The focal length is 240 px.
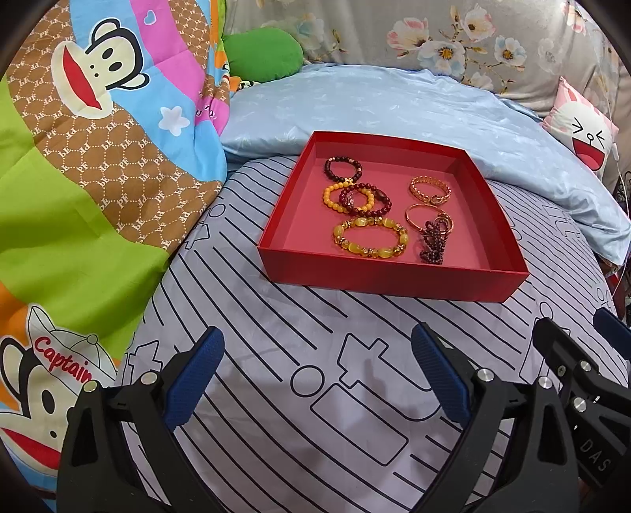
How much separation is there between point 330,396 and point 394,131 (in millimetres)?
392

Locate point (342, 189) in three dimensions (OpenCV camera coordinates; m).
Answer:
(0.035, -0.089, 0.310)

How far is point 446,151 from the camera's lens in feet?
1.001

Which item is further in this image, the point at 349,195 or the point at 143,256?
the point at 349,195

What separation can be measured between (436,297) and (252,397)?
17.5 centimetres

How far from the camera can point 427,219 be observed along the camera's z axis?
0.267m

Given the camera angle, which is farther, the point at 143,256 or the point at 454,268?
the point at 143,256

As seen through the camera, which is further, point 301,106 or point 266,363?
point 301,106

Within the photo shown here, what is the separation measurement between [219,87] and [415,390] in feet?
2.162

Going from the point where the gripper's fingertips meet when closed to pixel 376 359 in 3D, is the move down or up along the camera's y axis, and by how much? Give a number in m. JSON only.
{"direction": "down", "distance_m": 0.045}

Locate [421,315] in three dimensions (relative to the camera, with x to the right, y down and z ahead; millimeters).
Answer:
(92, 51, 192)

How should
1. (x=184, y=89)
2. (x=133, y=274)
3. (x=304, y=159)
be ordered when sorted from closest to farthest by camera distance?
1. (x=133, y=274)
2. (x=304, y=159)
3. (x=184, y=89)

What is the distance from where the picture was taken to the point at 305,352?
18.0 centimetres

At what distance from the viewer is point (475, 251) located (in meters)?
0.230

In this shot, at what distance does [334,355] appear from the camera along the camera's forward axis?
0.581 ft

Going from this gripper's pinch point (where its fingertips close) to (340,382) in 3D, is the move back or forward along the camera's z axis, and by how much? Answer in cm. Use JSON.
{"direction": "forward", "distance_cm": 3.3}

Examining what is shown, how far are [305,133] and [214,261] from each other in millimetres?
242

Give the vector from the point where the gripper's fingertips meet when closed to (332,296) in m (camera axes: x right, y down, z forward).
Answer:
(0.015, 0.000, 0.080)

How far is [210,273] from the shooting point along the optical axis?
0.761 ft

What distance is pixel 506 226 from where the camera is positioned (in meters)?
0.192

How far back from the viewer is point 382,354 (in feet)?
0.571

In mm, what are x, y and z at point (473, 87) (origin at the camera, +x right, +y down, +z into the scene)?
(719, -768, 722)

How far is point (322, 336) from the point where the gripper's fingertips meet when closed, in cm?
6.4

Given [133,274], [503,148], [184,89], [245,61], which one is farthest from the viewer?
[245,61]

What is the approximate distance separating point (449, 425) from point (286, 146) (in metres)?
0.408

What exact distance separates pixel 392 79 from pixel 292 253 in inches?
33.65

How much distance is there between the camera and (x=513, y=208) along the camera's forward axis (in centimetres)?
27.7
